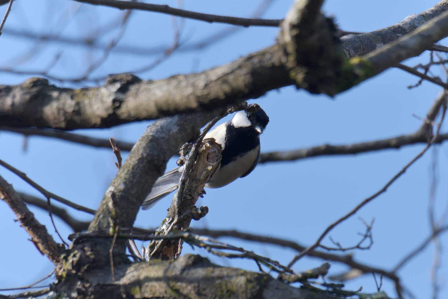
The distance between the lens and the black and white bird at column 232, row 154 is 49.1 cm.
